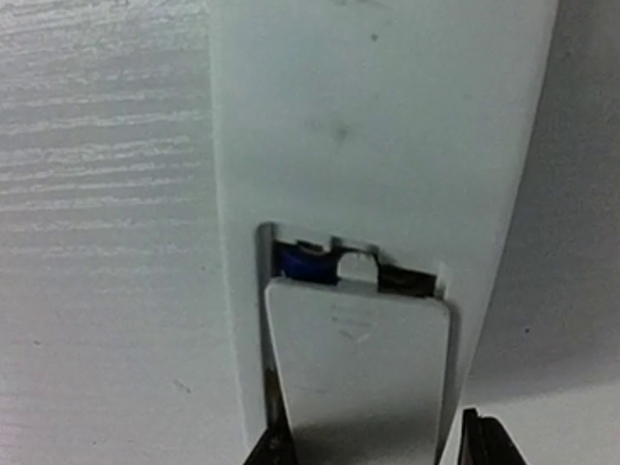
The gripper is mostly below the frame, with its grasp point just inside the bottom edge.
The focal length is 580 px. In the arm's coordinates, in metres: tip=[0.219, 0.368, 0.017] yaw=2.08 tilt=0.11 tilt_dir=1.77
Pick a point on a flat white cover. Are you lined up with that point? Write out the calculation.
Flat white cover: at (363, 391)
Going straight down, the gripper lands at: (378, 451)
Offset right in the picture ≈ -0.002 m
Offset up in the picture ≈ 0.018 m
Picture right, in the arm's axes = (cos(yaw), sin(yaw)) = (cos(2.08), sin(2.08)) = (-0.487, 0.873)
Picture up, in the arm's axes = (-sin(yaw), cos(yaw)) = (-0.873, -0.487)
Move = offset right × picture right + offset up × picture up = -0.002 × (-0.487, 0.873) + 0.018 × (-0.873, -0.487) = (-0.015, -0.011) m
Goal = tip + move = (0.219, 0.368) + (-0.015, -0.011) = (0.204, 0.357) m
Length of the move = √((-0.015)² + (-0.011)²) = 0.019 m
Lined up (within 0.02 m)? 0.019 < 0.02, so yes
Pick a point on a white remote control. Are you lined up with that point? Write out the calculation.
White remote control: at (395, 4)
Going straight down, the gripper lands at: (378, 451)
Offset right in the picture ≈ 0.003 m
Offset up in the picture ≈ 0.076 m
Picture right, in the arm's axes = (cos(yaw), sin(yaw)) = (cos(2.08), sin(2.08)) = (-0.487, 0.873)
Picture up, in the arm's axes = (-sin(yaw), cos(yaw)) = (-0.873, -0.487)
Move = offset right × picture right + offset up × picture up = 0.003 × (-0.487, 0.873) + 0.076 × (-0.873, -0.487) = (-0.068, -0.034) m
Goal = tip + move = (0.219, 0.368) + (-0.068, -0.034) = (0.151, 0.334) m
Length of the move = √((-0.068)² + (-0.034)²) = 0.076 m
Lined up (within 0.02 m)? 0.076 ≥ 0.02, so no
